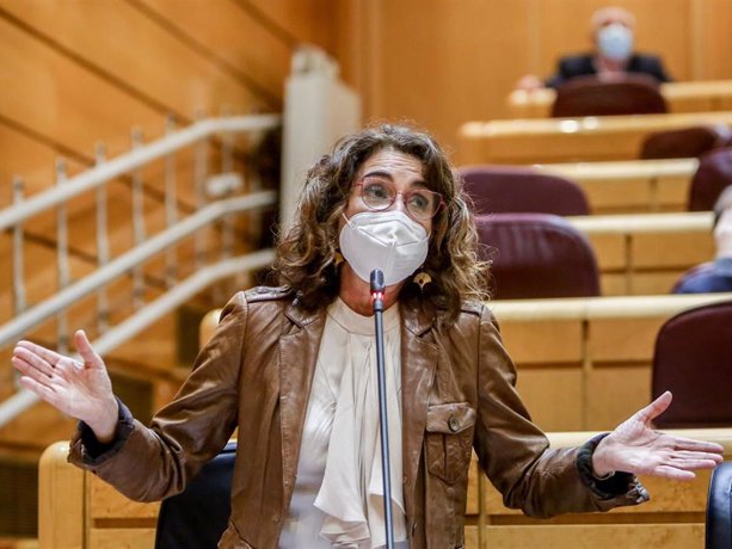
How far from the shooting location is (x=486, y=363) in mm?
2833

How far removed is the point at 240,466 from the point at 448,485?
224 millimetres

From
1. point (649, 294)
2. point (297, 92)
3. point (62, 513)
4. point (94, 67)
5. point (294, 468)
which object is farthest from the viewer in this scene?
point (297, 92)

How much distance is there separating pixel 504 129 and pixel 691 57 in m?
3.09

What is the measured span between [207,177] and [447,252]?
576 centimetres

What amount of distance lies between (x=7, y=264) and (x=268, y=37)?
4.16m

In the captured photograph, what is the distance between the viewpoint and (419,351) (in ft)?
9.19

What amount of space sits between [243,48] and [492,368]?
22.6ft

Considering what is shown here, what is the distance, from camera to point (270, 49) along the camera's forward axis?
10206 millimetres

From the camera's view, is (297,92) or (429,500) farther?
(297,92)

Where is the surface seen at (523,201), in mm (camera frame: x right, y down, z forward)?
(370, -172, 6085)

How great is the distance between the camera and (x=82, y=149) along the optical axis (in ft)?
23.0

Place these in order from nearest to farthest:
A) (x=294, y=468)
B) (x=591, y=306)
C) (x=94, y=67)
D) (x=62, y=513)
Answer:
1. (x=294, y=468)
2. (x=62, y=513)
3. (x=591, y=306)
4. (x=94, y=67)

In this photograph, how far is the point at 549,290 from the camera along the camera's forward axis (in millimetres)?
4962

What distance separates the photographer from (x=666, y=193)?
7139mm

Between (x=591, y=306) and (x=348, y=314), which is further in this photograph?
(x=591, y=306)

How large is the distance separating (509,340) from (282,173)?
16.6 feet

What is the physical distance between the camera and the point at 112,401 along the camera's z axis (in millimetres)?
2595

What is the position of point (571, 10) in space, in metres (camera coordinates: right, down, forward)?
(0.91, -1.17, 11.48)

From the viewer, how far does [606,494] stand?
8.68ft

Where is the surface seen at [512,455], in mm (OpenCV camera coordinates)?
(159, 196, 2808)

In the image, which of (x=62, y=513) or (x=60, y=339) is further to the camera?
(x=60, y=339)

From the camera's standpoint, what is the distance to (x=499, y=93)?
11.6 m
